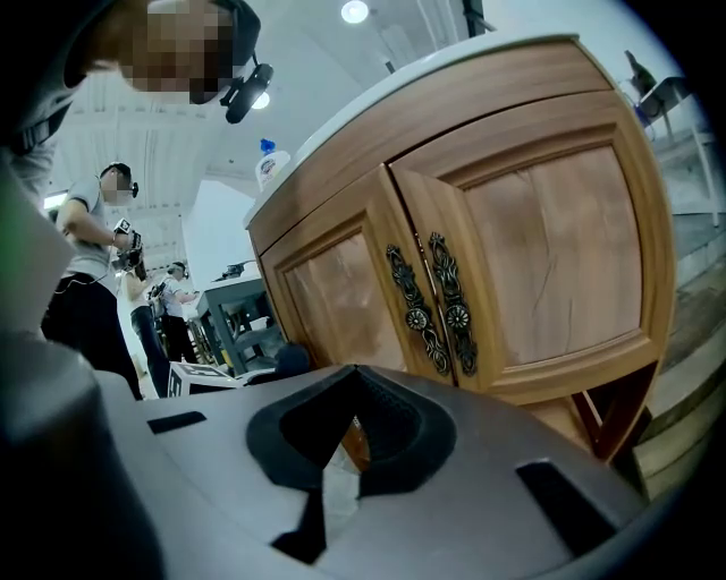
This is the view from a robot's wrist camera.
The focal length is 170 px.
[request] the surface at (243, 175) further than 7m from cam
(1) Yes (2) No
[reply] (2) No
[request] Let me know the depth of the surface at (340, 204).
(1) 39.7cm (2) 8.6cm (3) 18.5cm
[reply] (3) 18.5cm
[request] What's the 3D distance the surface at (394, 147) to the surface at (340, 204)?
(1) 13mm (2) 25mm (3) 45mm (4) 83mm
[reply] (4) 83mm
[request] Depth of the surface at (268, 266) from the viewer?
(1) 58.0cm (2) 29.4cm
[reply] (2) 29.4cm
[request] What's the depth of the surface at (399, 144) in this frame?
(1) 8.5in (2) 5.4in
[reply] (2) 5.4in
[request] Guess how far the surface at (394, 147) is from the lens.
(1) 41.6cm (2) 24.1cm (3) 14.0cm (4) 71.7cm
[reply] (3) 14.0cm
